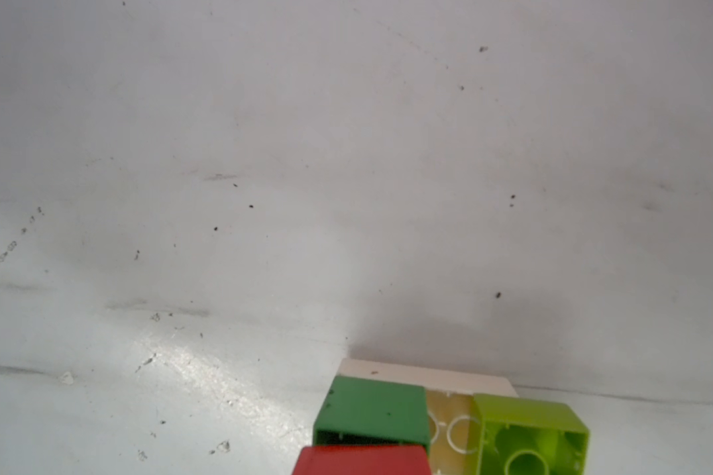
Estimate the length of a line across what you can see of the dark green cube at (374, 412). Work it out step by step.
True size ≈ 3.3 cm
Endpoints: (320, 409), (429, 416)
Apparent size = √((429 - 320)² + (416 - 409)²) = 109 px
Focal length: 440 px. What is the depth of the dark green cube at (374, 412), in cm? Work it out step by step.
Distance from the camera = focal length · true size / apparent size = 440 · 3.3 / 109 = 13.3 cm
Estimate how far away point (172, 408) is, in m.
0.190
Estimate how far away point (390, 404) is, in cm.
14.2
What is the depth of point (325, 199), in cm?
17.0
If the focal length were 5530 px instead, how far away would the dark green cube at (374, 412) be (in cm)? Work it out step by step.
Distance from the camera = focal length · true size / apparent size = 5530 · 3.3 / 109 = 167.4 cm
